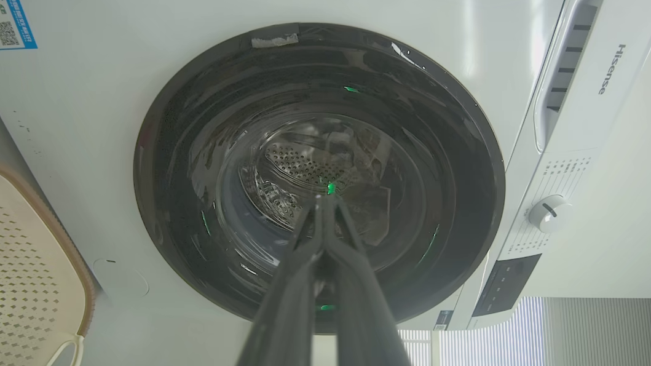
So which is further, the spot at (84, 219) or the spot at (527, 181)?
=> the spot at (84, 219)
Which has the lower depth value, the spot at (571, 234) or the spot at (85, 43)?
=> the spot at (85, 43)
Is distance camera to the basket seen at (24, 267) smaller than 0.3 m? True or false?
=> false
